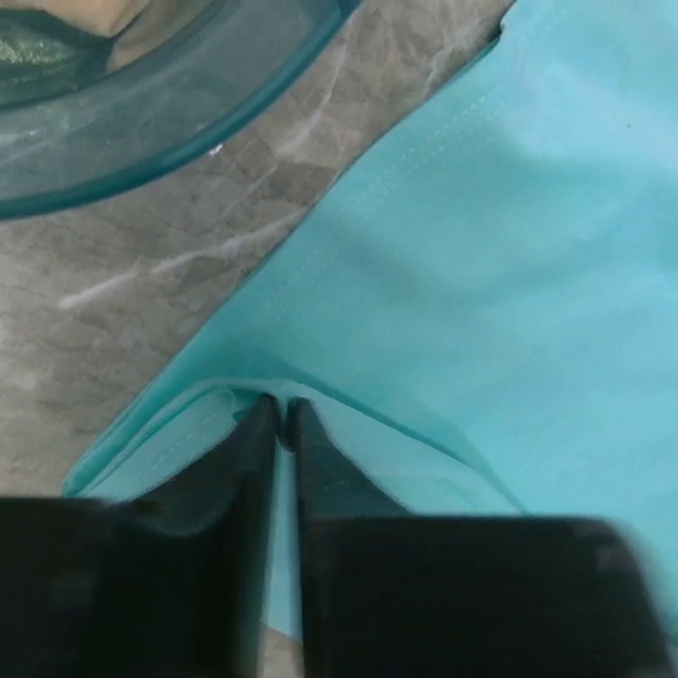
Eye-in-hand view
left/right shift for the teal cloth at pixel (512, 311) ... right: 3.5 inches
the teal cloth depth along approach from the jaw tips ... 2.8 inches
